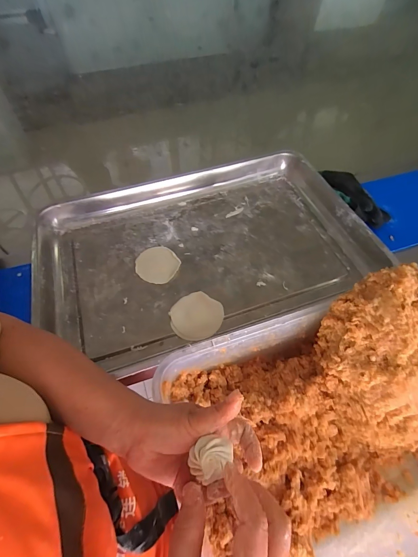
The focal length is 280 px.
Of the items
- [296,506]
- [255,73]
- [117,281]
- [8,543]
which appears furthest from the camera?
[255,73]

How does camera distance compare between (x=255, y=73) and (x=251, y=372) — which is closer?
(x=251, y=372)

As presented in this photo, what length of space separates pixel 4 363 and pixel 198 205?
0.460 meters

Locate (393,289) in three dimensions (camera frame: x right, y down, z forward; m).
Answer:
(0.202, 0.012, 0.307)

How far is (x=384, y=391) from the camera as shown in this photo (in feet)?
1.077

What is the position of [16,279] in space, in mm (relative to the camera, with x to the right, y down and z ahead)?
(-360, 2, 528)

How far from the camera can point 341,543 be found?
33.6 cm

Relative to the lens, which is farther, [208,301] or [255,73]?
[255,73]

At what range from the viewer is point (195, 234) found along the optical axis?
0.576 m

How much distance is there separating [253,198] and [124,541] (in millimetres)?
596

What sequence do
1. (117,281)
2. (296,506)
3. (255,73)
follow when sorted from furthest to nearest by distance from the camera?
(255,73)
(117,281)
(296,506)

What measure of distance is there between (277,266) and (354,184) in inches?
10.57

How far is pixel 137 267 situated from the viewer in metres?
0.526

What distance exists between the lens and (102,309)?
1.584ft

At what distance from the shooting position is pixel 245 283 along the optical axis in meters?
0.513

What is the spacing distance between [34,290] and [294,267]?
449mm

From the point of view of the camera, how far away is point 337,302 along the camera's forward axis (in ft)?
1.153

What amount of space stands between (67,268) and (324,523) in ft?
1.839

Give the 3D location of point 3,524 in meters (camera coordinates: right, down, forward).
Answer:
(-0.125, 0.149, 0.171)

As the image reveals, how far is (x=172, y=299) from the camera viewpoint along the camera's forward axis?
496 mm

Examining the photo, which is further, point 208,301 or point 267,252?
point 267,252

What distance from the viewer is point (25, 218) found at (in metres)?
1.471

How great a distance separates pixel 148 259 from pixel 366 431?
0.435m
